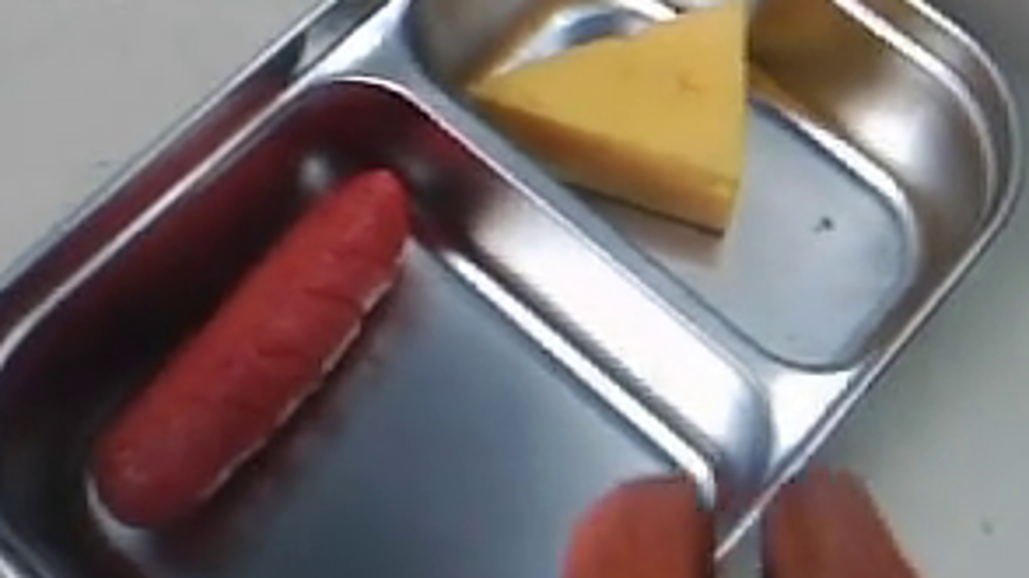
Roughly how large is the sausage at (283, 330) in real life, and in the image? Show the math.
Physical size ~ 9.5 cm
Endpoints: (114, 517), (403, 198)
Size in the image = sqrt((403 - 114)**2 + (517 - 198)**2) = 430 px
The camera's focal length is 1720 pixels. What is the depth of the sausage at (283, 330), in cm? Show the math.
Distance = focal length * physical size / size in the image = 1720 * 9.5 / 430 = 38.0 cm
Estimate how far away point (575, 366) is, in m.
0.419
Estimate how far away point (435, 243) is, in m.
0.429
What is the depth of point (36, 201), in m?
0.432
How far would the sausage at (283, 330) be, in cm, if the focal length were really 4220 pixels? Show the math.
Distance = focal length * physical size / size in the image = 4220 * 9.5 / 430 = 93.2 cm
